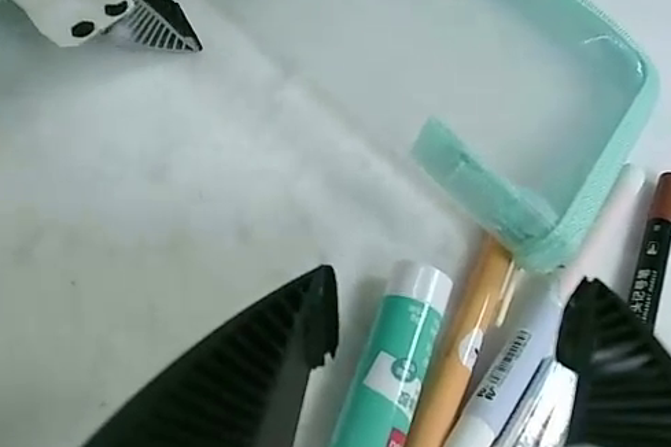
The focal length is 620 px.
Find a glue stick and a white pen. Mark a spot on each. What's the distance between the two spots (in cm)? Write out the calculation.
Glue stick: pixel (394, 380), depth: about 17.2 cm
White pen: pixel (504, 366), depth: about 19.3 cm
Offset across the image: about 3.5 cm
Depth offset = 19.3 - 17.2 = 2.1 cm
Straight-line distance = sqrt(offset across the image^2 + depth offset^2) = sqrt(3.5^2 + 2.1^2) = 4.1 cm
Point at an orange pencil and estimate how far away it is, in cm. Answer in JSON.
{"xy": [465, 339], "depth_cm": 19.4}
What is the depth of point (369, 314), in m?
0.196
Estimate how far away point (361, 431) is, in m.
0.166
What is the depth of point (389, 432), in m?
0.167
